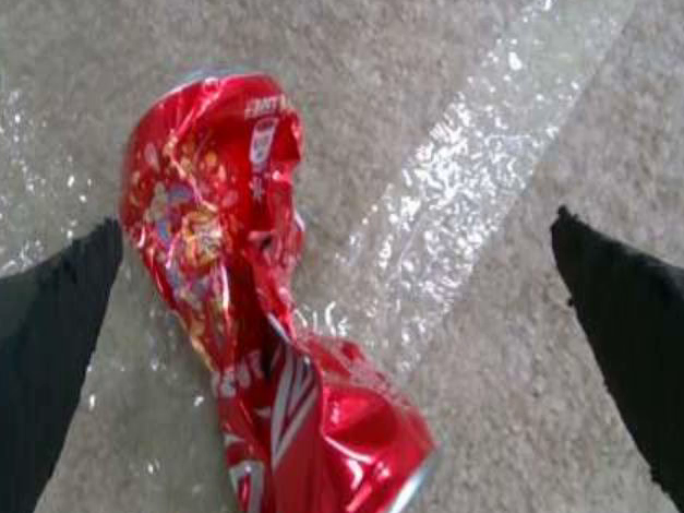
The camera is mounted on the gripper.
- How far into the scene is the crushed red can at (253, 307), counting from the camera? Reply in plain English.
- Maybe 0.156 meters.
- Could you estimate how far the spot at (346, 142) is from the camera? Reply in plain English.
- It's roughly 0.226 meters from the lens.
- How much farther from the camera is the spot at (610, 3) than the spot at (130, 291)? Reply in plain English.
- Around 0.105 meters deeper.
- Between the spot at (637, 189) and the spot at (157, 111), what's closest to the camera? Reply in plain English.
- That's the spot at (157, 111).
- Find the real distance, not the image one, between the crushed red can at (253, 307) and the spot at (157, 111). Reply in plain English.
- Roughly 0.052 meters.
